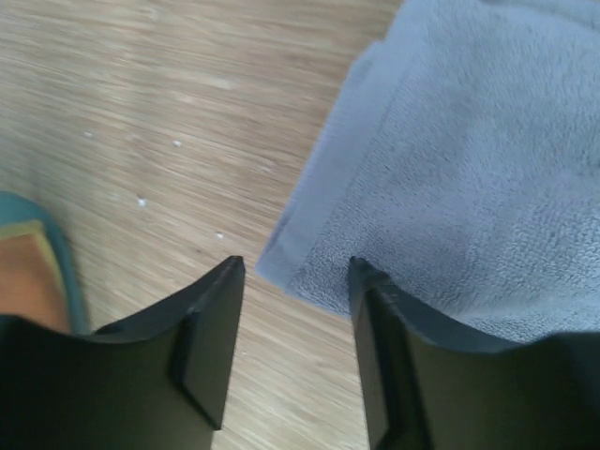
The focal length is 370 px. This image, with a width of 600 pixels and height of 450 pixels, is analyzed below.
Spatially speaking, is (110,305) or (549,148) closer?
(549,148)

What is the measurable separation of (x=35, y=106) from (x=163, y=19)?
0.143 m

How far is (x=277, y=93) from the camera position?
182 mm

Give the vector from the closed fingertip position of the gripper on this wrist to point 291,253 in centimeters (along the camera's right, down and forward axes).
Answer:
(-0.2, -0.5, 1.4)

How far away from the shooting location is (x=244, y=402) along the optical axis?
9.47 inches

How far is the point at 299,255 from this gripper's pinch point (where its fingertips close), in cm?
1.3

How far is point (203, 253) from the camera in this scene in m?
0.227

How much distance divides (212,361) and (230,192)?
0.124 metres

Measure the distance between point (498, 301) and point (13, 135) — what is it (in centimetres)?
35.7

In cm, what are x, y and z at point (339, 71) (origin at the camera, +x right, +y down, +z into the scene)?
(1.7, -6.9, 16.6)

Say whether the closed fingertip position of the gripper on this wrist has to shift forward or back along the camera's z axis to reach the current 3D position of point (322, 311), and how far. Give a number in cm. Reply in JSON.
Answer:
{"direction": "forward", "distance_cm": 4.9}

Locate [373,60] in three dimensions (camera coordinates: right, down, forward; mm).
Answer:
(29, -66, 147)

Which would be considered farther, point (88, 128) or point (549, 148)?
point (88, 128)

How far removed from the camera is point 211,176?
212 mm

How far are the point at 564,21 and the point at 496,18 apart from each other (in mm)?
21

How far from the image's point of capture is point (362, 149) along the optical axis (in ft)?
0.485

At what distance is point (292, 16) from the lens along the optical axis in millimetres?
170

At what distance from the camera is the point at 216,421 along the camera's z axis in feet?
0.338

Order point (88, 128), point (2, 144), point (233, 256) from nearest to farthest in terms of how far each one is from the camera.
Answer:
point (233, 256) < point (88, 128) < point (2, 144)

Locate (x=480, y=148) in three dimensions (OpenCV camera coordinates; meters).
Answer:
(0.063, -0.027, 0.129)

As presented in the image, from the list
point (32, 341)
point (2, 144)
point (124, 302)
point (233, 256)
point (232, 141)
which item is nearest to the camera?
point (32, 341)

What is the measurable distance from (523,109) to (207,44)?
0.506 ft

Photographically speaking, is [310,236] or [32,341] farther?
[310,236]

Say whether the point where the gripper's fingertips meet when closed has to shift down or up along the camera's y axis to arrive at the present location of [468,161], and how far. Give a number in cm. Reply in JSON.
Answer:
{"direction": "up", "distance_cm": 4.0}

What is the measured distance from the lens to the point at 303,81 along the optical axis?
174mm

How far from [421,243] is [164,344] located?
4.04 inches

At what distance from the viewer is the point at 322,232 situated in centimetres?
15.7
